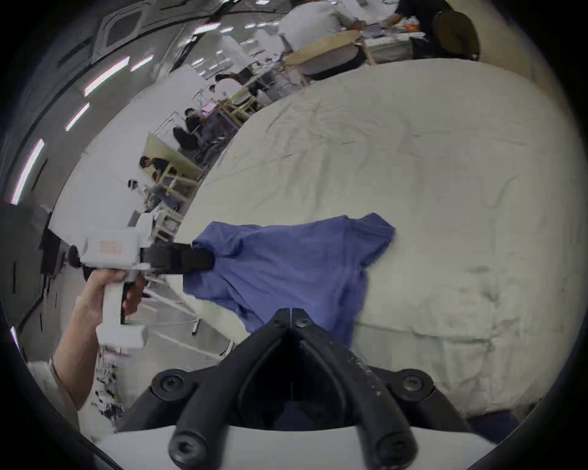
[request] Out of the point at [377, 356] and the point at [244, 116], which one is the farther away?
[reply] the point at [244, 116]
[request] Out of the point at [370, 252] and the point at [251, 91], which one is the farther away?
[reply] the point at [251, 91]
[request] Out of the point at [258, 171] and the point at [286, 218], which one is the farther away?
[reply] the point at [258, 171]
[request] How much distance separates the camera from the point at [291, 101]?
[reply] about 71 cm
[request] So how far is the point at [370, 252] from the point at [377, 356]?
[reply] about 13 cm
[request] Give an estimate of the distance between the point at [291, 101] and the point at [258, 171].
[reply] about 54 cm
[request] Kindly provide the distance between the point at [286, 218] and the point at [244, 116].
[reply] about 322 cm
